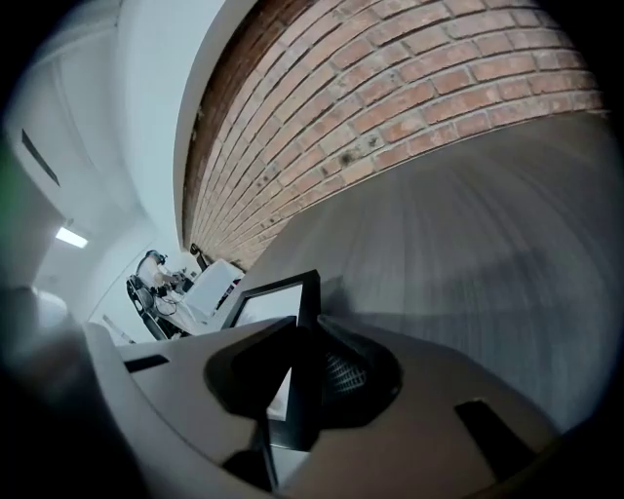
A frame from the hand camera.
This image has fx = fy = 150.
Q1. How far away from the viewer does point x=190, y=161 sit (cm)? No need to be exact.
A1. 72 cm

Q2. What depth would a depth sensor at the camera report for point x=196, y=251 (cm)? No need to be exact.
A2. 218 cm

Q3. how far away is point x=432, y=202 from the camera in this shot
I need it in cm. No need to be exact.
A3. 18 cm

